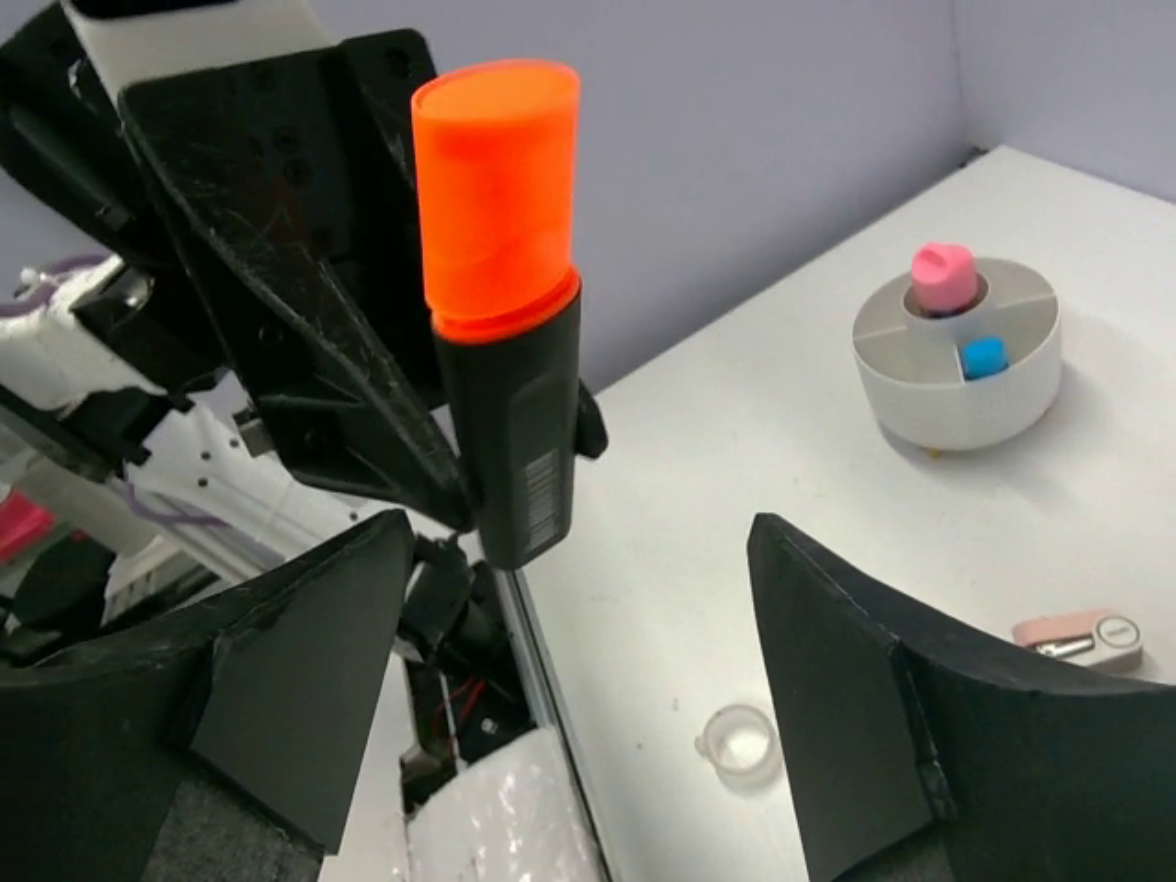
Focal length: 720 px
Determine whether the orange-capped black marker @ (491, 124) is wider than 1.4 cm.
[1] No
[2] Yes
2

What's the camera depth reading for the orange-capped black marker @ (491, 124)?
[1] 9 cm
[2] 3 cm
[3] 5 cm
1

What is the depth value of the blue-capped marker @ (982, 357)?
[1] 203 cm
[2] 51 cm
[3] 81 cm
[4] 128 cm
2

